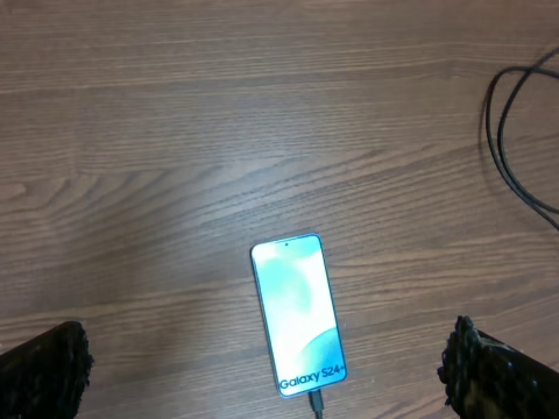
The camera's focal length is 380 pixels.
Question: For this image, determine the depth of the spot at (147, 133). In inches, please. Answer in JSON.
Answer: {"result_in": 15.0}

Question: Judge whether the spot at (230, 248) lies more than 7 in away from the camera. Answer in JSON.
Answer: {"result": true}

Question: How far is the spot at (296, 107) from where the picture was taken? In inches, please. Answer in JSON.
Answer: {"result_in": 16.4}

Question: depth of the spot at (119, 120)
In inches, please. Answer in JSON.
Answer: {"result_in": 14.8}

